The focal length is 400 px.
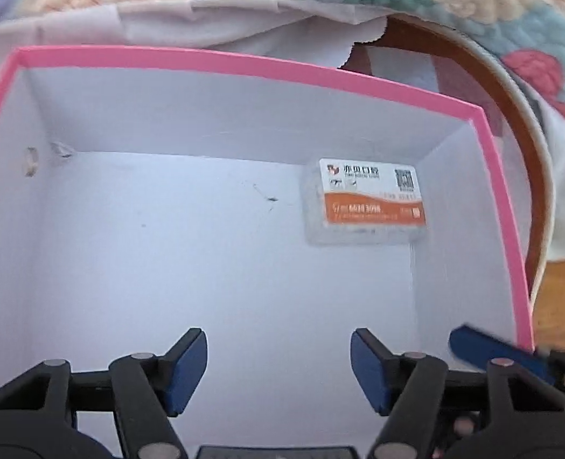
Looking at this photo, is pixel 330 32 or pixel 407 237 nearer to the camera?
pixel 330 32

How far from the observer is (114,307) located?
0.234 metres

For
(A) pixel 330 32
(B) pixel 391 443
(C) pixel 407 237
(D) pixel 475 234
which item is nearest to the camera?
(B) pixel 391 443

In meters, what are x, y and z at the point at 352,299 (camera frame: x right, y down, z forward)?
(0.050, 0.050, 0.280)

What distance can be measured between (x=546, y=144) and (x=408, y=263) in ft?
0.470

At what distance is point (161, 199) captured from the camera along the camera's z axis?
0.863 feet

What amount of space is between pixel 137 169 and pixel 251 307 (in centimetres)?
12.3

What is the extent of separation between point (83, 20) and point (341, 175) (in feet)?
0.641

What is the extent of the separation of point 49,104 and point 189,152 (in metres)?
0.103

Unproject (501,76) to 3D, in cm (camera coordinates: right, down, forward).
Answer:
(14.9, -10.5, 23.0)

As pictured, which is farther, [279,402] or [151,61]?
[279,402]

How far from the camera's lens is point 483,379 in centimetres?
8.5

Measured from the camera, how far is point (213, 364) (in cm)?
24.0

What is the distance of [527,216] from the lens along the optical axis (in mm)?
300

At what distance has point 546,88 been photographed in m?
0.215

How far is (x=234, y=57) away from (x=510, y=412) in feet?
0.622

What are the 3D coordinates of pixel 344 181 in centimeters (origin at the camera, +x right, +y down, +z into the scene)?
(4.3, -3.3, 27.2)

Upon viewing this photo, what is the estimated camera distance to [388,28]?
26.4 cm

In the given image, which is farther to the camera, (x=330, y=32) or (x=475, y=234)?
(x=330, y=32)

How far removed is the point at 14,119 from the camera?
17.6 cm

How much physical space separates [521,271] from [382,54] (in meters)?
0.200

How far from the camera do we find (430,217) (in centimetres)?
28.3

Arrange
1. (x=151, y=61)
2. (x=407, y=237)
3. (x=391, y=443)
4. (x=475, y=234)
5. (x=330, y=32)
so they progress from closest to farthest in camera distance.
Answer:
1. (x=391, y=443)
2. (x=151, y=61)
3. (x=475, y=234)
4. (x=330, y=32)
5. (x=407, y=237)
